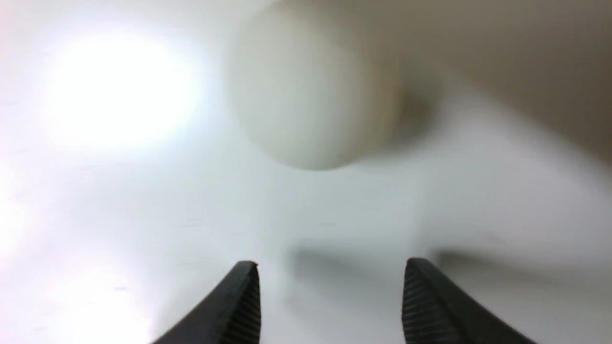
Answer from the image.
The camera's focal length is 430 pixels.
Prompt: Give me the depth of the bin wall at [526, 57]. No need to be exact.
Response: 4 in

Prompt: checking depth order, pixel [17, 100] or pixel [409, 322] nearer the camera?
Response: Pixel [409, 322]

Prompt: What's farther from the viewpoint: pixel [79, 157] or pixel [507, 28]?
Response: Pixel [79, 157]

